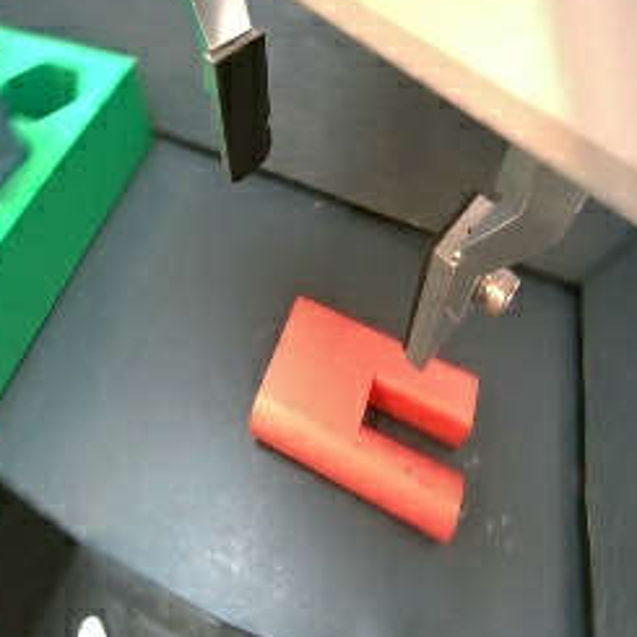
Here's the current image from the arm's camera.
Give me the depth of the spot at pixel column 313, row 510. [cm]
About 19.7 cm
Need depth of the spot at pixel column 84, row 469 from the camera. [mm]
About 199 mm
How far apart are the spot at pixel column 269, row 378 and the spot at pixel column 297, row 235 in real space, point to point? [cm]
About 10.1 cm
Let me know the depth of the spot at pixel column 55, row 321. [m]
About 0.237 m
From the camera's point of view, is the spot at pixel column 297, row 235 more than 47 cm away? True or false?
False
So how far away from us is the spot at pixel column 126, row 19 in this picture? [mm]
About 304 mm
